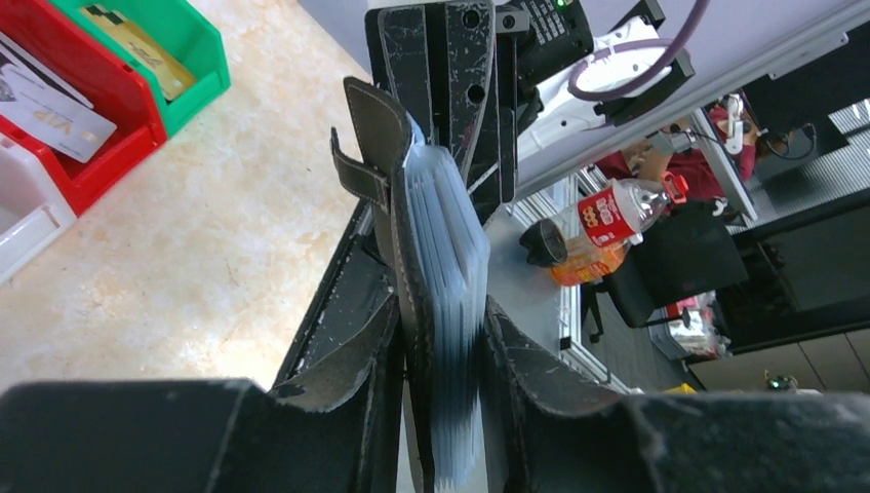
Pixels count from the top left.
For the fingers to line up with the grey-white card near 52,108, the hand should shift 34.0 centimetres left.
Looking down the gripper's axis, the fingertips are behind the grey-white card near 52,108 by 25.6 centimetres.
